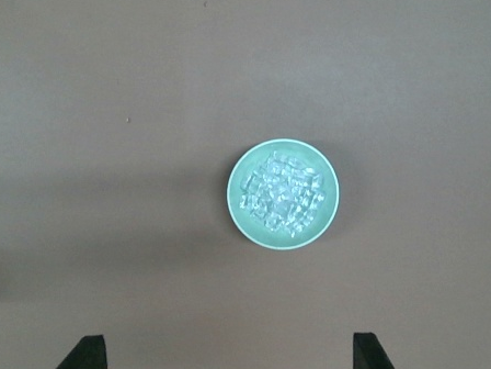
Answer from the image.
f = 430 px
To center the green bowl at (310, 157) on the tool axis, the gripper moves 81 millimeters right and 54 millimeters up.
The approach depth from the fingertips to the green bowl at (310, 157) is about 380 millimeters.
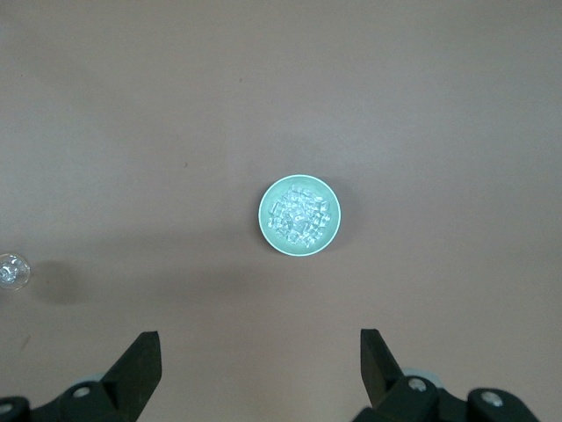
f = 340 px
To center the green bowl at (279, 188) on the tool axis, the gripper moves 9 millimeters right and 51 millimeters up.
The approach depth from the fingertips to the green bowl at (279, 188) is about 431 millimeters.
